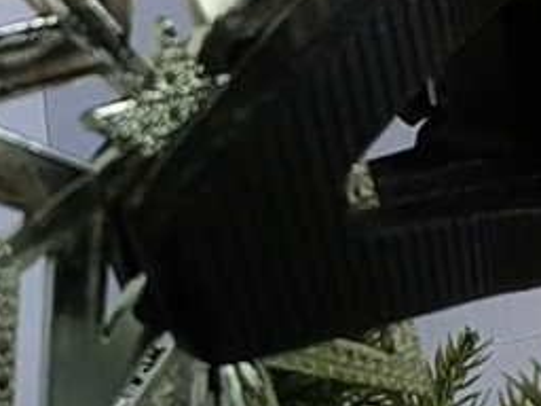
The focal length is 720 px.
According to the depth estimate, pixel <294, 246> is 55 millimetres from the camera.
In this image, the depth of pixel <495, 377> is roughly 658 millimetres.
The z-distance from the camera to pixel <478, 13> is 57 millimetres.
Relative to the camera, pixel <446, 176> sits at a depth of 76 millimetres.
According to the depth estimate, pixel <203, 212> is 50 millimetres from the camera.
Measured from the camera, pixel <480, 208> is 66 millimetres away.
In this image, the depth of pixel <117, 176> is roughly 54 millimetres.
